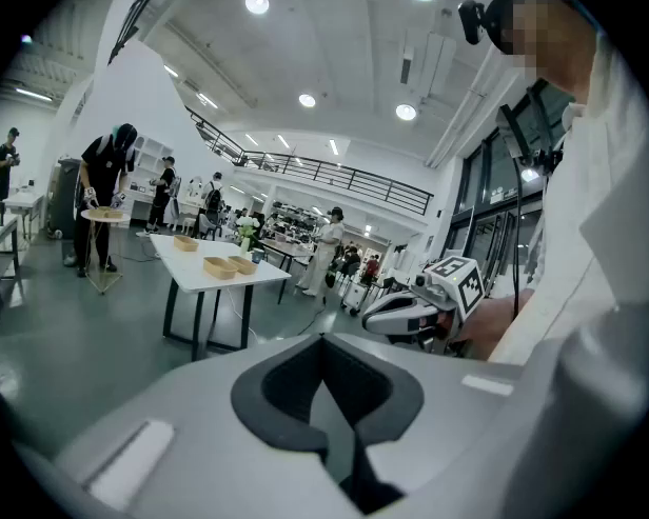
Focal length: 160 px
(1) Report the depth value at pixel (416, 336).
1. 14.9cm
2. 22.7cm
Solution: 2
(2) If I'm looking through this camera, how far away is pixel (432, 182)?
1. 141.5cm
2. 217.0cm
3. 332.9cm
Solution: 3
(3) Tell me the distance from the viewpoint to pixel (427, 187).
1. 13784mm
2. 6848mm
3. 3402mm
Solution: 3
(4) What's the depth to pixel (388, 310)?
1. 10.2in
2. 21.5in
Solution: 1
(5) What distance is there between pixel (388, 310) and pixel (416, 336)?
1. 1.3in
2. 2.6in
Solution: 2
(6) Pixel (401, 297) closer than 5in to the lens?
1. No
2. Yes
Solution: 1
